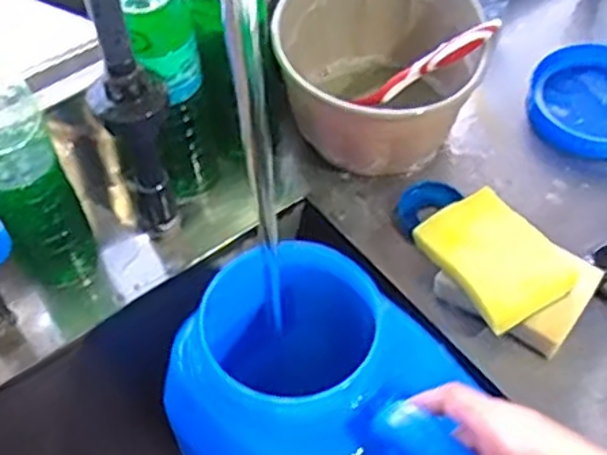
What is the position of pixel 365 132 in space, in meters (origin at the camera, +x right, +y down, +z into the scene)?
(0.049, -0.073, 0.605)

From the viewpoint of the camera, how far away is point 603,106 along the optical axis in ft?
2.335

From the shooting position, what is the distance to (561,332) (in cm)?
54.9

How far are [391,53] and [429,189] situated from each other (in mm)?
147

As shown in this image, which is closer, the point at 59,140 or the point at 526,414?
the point at 526,414

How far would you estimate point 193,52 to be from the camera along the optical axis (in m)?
0.574

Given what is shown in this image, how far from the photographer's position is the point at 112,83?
0.509m

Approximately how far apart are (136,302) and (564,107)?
42.0 centimetres

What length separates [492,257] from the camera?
1.814ft

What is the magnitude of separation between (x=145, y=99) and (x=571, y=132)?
0.368m

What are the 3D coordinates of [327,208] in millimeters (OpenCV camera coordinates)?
(21, -15, 649)

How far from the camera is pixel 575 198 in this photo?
25.59 inches

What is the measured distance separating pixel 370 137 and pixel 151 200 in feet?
0.580

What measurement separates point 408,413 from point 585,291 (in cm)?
20.5

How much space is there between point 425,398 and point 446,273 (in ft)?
0.520

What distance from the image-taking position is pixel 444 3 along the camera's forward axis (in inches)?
26.24

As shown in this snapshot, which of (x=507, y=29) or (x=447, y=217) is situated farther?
(x=507, y=29)

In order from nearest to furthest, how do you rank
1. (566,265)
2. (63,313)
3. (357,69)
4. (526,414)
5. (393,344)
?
(526,414) < (393,344) < (566,265) < (63,313) < (357,69)

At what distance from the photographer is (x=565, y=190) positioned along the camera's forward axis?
0.656 meters

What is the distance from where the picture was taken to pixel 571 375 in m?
0.554

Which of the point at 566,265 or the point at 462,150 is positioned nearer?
the point at 566,265

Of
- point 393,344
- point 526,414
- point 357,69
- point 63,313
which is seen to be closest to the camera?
point 526,414

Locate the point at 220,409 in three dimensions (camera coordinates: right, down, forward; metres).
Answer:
(-0.050, 0.109, 0.460)
